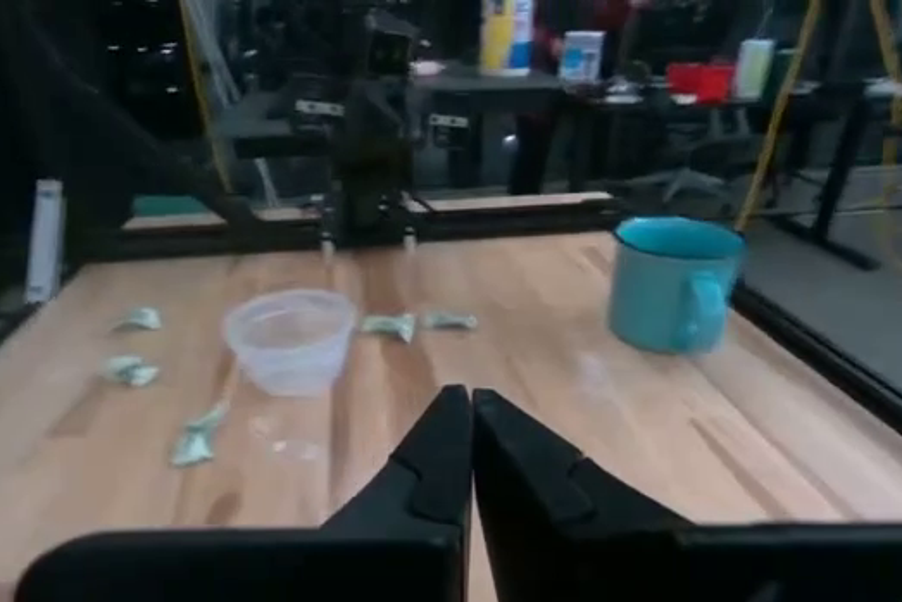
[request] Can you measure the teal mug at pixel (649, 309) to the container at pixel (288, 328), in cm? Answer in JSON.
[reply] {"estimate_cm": 32.0}
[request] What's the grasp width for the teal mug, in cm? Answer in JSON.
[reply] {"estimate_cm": 9.5}
